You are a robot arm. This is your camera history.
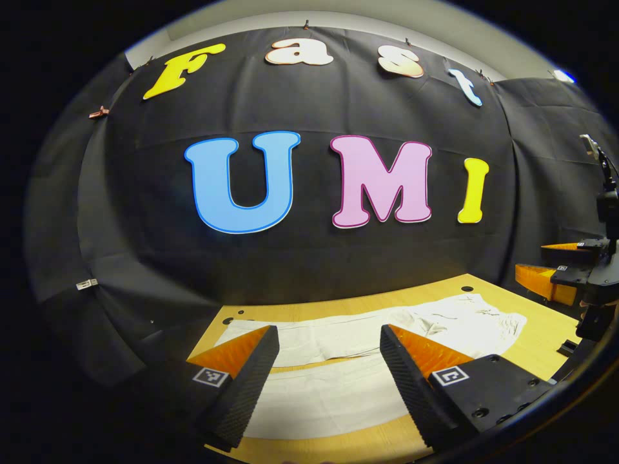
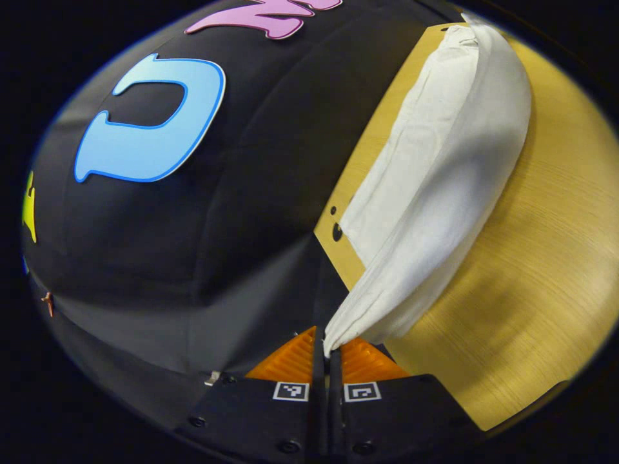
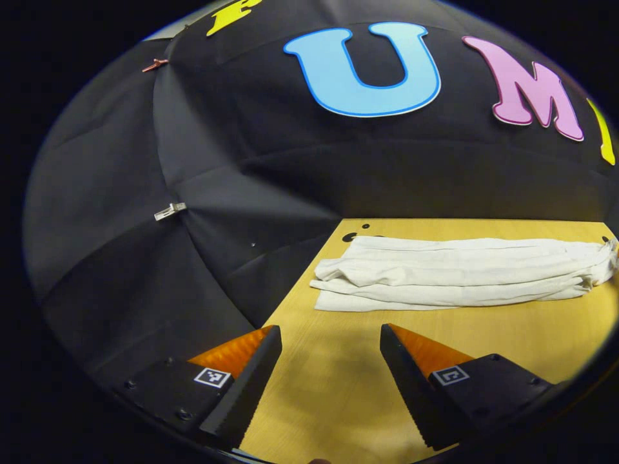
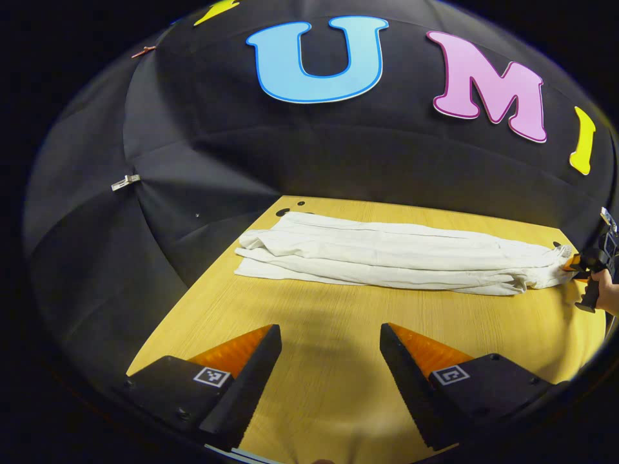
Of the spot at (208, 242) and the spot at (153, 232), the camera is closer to the spot at (153, 232).
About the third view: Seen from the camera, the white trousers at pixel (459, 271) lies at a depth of 315 millimetres.
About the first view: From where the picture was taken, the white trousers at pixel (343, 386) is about 303 millimetres away.
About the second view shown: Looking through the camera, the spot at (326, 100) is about 359 millimetres away.
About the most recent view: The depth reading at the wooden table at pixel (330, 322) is 280 millimetres.
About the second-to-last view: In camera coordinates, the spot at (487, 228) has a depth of 400 millimetres.
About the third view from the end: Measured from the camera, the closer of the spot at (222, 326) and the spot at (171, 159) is the spot at (171, 159).
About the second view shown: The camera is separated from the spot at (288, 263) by 524 millimetres.
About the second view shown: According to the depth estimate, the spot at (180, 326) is 386 millimetres from the camera.
